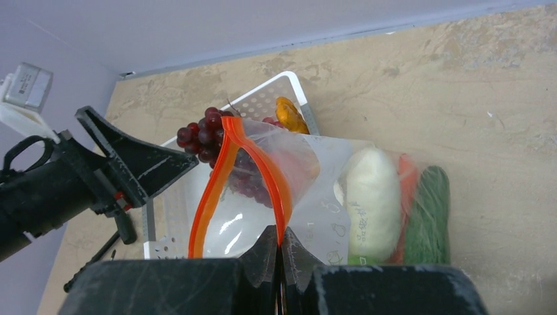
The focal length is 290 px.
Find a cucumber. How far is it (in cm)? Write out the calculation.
Location: (426, 239)
Opposite edges: (410, 215), (448, 215)
Span in the image = 448 - 410 = 38 px
Real span: about 3.6 cm
Depth = focal length * real span / span in the image = 290 * 3.6 / 38 = 27.5 cm
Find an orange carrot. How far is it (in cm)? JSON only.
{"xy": [408, 167], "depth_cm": 33.1}
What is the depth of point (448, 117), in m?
0.355
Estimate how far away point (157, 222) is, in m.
0.529
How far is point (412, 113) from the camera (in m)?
0.376
